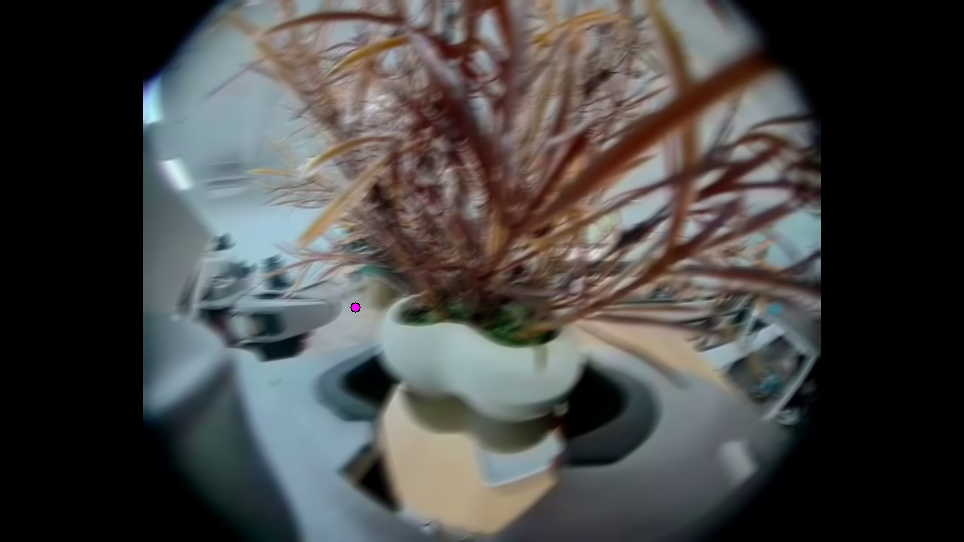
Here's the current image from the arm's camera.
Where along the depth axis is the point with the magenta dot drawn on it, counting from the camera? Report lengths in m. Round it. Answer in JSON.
{"value_m": 2.5}
